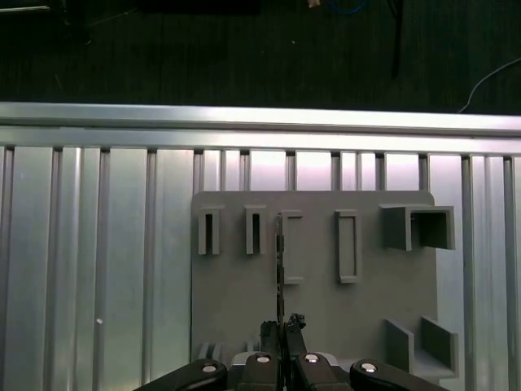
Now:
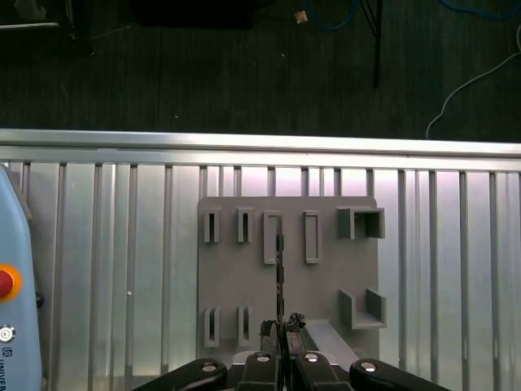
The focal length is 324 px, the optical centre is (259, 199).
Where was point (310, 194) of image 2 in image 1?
[343, 188]
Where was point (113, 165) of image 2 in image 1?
[77, 149]
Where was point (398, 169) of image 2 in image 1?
[461, 155]
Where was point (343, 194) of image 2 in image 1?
[387, 188]
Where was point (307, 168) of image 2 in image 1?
[339, 153]
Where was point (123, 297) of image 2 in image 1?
[90, 327]
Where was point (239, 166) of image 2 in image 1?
[247, 150]
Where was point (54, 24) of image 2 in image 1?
[44, 8]
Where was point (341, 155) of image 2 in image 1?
[384, 136]
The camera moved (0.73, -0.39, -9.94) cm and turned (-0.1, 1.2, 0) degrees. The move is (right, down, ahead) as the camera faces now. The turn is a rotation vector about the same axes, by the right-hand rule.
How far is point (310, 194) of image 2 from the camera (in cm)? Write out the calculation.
In image 1: (343, 188)
Lens distortion: small
Without the rotation = (343, 188) rotated by (0.1, -1.2, 0) degrees = (336, 187)
Shift in x = 336 - 310 = 26 px
Pixels from centre = 336 - 259 = 77 px
Depth = (focal length × move right - pixels from centre × move ahead) / shift = (324 × 0.73 - 77 × (-9.94)) / 26 = (236.52 - (-765.38)) / 26 = 1001.9 / 26 = 38.5 cm
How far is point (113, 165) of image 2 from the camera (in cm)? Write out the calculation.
In image 1: (77, 149)
Lens distortion: small
Without the rotation = (77, 149) rotated by (0.1, -1.2, 0) degrees = (68, 148)
Shift in x = 68 - 113 = -45 px
Pixels from centre = 68 - 259 = -191 px
Depth = (focal length × move right - pixels from centre × move ahead) / shift = (324 × 0.73 - (-191) × (-9.94)) / (-45) = (236.52 - 1898.54) / (-45) = -1662.02 / (-45) = 36.9 cm
